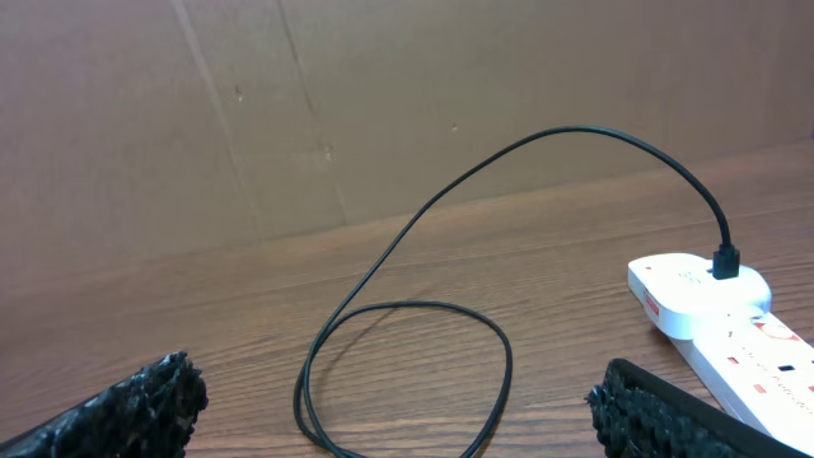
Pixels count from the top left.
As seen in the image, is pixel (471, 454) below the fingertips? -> yes
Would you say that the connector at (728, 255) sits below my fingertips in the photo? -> no
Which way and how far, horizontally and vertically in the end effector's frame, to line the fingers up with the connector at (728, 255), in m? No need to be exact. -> right: 0.21 m and down: 0.06 m
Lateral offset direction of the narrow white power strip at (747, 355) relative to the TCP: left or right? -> right
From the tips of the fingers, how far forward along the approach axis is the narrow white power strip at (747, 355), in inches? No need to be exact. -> approx. 5 in
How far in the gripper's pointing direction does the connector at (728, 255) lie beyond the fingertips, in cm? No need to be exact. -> approx. 16 cm
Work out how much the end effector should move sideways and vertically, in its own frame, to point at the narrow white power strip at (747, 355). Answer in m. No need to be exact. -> right: 0.22 m and down: 0.11 m
